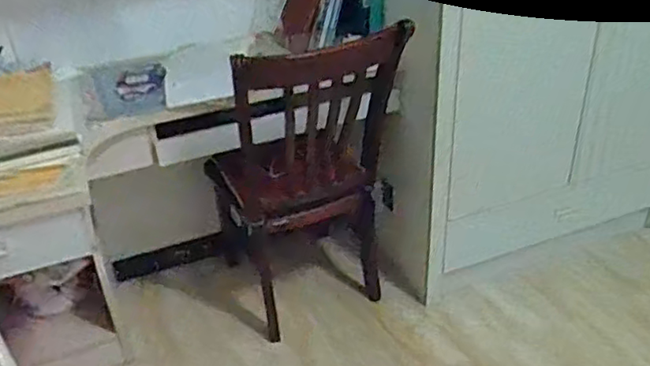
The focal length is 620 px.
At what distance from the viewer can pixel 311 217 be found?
1.911 metres

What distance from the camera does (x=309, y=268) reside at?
221.4cm

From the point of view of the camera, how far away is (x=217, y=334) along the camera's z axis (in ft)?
6.781

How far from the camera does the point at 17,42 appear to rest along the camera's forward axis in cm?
171.1

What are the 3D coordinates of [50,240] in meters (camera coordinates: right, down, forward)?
(-0.578, 0.122, 1.318)

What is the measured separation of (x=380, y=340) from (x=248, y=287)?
1.697 ft

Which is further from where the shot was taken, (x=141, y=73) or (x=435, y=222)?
(x=435, y=222)

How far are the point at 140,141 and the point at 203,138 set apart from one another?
163 mm

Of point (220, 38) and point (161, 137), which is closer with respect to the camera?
point (161, 137)

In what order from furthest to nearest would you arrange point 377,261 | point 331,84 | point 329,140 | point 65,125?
point 377,261 → point 329,140 → point 331,84 → point 65,125

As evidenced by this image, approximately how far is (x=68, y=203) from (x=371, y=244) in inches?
43.07

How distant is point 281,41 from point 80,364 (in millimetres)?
1170

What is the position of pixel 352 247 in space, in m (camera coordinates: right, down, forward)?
(0.094, 0.222, 2.157)

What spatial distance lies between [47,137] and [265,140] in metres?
0.540

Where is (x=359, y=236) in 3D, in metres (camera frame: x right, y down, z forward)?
(0.116, 0.181, 2.118)

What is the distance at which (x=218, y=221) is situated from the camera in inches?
89.53

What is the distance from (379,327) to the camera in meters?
2.040

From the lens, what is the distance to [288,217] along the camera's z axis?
6.053 ft

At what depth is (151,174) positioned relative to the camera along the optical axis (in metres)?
2.156

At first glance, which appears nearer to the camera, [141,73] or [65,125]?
[65,125]

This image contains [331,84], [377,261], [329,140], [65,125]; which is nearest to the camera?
[65,125]

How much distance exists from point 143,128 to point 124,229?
71.4cm

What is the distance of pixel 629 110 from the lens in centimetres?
200.1
